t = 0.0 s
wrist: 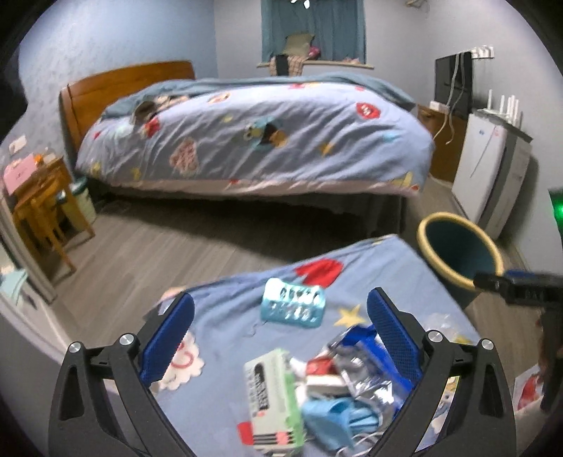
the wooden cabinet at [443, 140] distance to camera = 106.5 centimetres.
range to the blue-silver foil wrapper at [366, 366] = 19.9 centimetres.
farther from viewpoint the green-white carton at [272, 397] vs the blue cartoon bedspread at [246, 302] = The blue cartoon bedspread.
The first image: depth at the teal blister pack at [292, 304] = 32.9 centimetres.
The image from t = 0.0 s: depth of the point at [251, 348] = 28.6 centimetres.
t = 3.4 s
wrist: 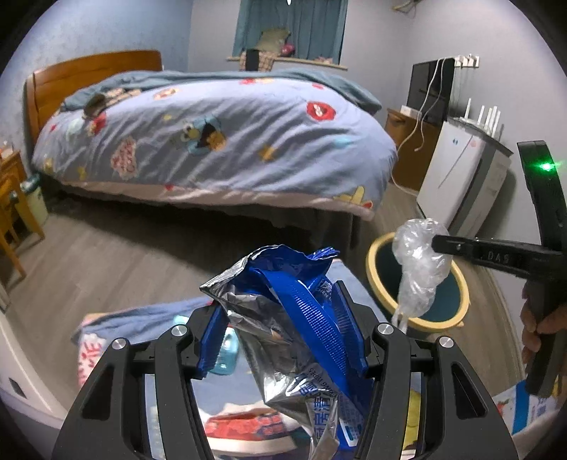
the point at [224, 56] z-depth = 223.1 centimetres.
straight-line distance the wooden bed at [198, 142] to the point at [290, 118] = 25.7 centimetres.
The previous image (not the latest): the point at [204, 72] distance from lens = 233.5 centimetres.
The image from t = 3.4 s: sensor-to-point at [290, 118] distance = 47.3 centimetres.
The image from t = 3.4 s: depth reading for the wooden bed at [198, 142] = 53.3 centimetres.
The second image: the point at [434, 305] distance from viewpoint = 43.7 centimetres.
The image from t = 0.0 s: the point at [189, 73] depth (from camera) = 201.8 centimetres.
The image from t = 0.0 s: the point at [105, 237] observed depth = 88.0 centimetres.
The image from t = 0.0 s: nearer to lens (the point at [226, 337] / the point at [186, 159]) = The point at [226, 337].
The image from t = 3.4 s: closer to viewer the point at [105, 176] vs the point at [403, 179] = The point at [105, 176].
